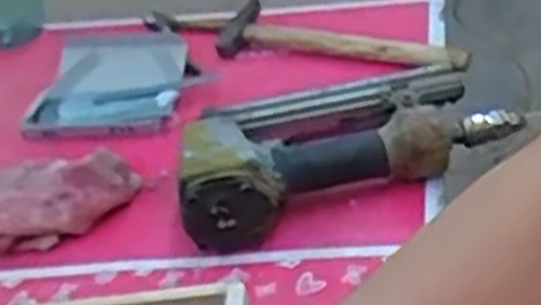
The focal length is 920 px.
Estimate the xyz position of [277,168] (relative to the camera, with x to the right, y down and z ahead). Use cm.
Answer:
(0.6, 1.1, 64.9)

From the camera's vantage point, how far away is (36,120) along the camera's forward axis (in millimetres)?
849

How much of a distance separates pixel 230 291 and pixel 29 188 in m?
0.31

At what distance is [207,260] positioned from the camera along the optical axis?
639 mm

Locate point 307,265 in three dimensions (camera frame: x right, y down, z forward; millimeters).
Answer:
(25, 76, 623)

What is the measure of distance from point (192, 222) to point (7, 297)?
149 mm

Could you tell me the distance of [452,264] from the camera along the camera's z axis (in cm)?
35.5

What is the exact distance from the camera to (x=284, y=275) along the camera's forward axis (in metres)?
0.62

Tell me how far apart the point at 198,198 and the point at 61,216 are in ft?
0.43

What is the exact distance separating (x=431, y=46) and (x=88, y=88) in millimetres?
323

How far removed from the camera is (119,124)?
82.9 centimetres

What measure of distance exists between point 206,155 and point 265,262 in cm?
8.4

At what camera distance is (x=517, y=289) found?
1.096ft

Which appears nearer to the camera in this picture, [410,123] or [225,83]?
[410,123]

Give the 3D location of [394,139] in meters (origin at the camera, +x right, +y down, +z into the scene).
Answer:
(0.089, -0.009, 0.657)

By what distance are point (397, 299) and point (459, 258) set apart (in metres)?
0.03

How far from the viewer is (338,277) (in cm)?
60.5

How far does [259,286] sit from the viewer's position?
0.61 m

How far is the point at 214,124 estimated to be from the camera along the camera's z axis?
2.281ft
